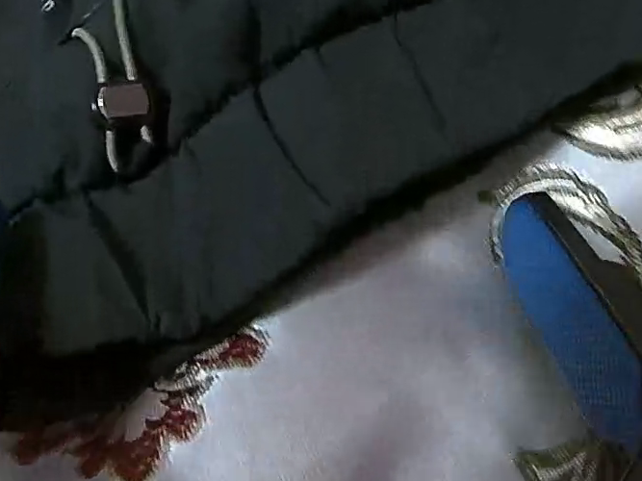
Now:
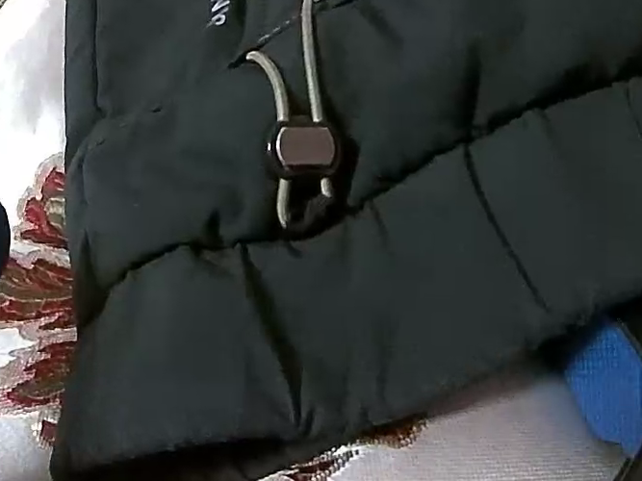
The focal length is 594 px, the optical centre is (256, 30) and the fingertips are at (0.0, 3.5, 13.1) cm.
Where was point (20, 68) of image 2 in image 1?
out of view
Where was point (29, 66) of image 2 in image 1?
out of view
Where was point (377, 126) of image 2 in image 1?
[182, 77]
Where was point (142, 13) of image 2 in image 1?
out of view
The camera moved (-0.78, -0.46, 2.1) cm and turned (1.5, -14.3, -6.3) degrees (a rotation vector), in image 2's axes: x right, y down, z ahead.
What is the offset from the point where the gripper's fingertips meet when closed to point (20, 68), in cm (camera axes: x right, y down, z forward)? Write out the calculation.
Match in image 1: out of view, so can't triangulate
Depth by eye ≈ 19.1 cm
Right of the camera ≈ -8.1 cm
Down from the camera ≈ 1.3 cm
From the fingertips = (right, down, depth) - fingertips = (-8.1, 1.3, 19.1) - (0.0, 3.5, 13.1) = (-8.1, -2.2, 6.0) cm
If I closed now, would that point be between the fingertips? no
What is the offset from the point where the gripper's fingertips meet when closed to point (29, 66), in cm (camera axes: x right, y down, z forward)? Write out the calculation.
Match in image 1: out of view, so can't triangulate
Depth by eye ≈ 19.2 cm
Right of the camera ≈ -7.8 cm
Down from the camera ≈ 1.2 cm
From the fingertips = (right, down, depth) - fingertips = (-7.8, 1.2, 19.2) - (0.0, 3.5, 13.1) = (-7.8, -2.3, 6.1) cm
If I closed now, would that point be between the fingertips? no
